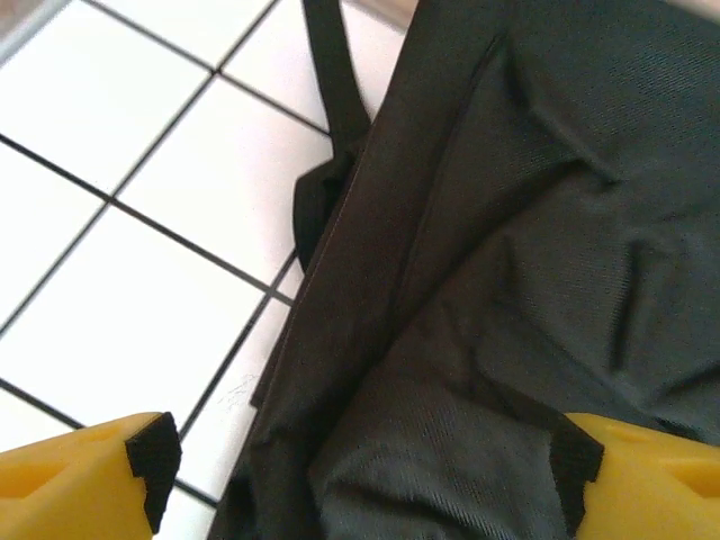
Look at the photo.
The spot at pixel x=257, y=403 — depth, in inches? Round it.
From the lens, the spot at pixel x=257, y=403 is about 9 in away.
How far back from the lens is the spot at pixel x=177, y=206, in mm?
Along the camera's viewing axis, the spot at pixel x=177, y=206 is 243 mm out.
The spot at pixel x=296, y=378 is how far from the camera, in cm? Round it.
The spot at pixel x=296, y=378 has a depth from the camera of 17 cm.
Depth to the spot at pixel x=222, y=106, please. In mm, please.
The spot at pixel x=222, y=106 sits 264 mm from the camera.
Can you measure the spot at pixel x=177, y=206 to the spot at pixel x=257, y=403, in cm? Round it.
Between the spot at pixel x=177, y=206 and the spot at pixel x=257, y=403, the distance is 11 cm.
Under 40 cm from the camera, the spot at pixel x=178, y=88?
Yes
